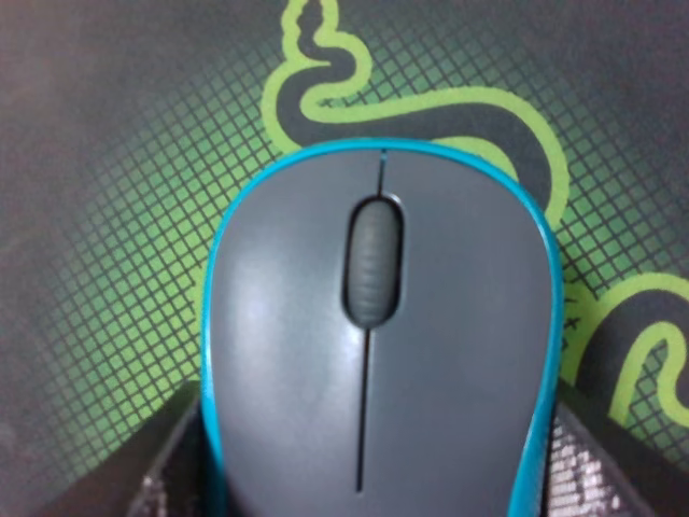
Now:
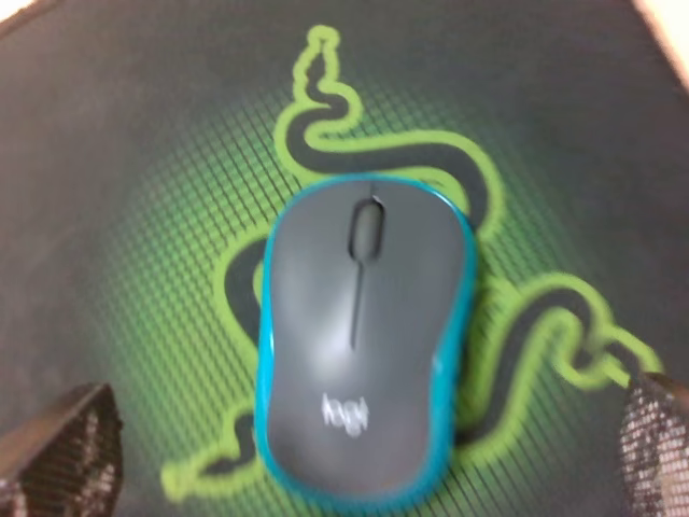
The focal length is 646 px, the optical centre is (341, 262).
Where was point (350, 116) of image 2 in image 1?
[358, 76]
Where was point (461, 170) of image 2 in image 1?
[508, 137]
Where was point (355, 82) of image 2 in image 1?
[362, 29]
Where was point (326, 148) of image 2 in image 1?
[329, 118]
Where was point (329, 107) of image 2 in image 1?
[330, 64]
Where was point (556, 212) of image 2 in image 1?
[645, 187]
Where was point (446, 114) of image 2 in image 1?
[486, 64]
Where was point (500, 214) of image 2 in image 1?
[564, 194]
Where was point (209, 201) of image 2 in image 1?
[181, 196]
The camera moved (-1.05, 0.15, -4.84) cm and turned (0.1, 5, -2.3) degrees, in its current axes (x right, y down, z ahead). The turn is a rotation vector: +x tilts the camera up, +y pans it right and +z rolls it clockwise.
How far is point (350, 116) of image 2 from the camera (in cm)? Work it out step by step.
Match in image 1: (358, 76)
Lens distortion: small
Corrected for the turn = (358, 76) rotated by (-0.1, -5, 2.3) degrees = (309, 77)
Shift in x = 309 - 350 = -41 px
Pixels from centre = 309 - 341 = -32 px
Depth = (focal length * move right - pixels from centre * move ahead) / shift = (646 * (-1.05) - (-32) * (-4.84)) / (-41) = (-678.3 - 154.88) / (-41) = -833.18 / (-41) = 20.3 cm
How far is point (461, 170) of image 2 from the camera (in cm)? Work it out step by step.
Match in image 1: (508, 137)
Lens distortion: small
Corrected for the turn = (508, 137) rotated by (-0.1, -5, 2.3) degrees = (454, 146)
Shift in y = 146 - 170 = -24 px
Pixels from centre = 146 - 262 = -116 px
Depth = (focal length * move down - pixels from centre * move ahead) / shift = (646 * 0.15 - (-116) * (-4.84)) / (-24) = (96.9 - 561.44) / (-24) = -464.54 / (-24) = 19.4 cm
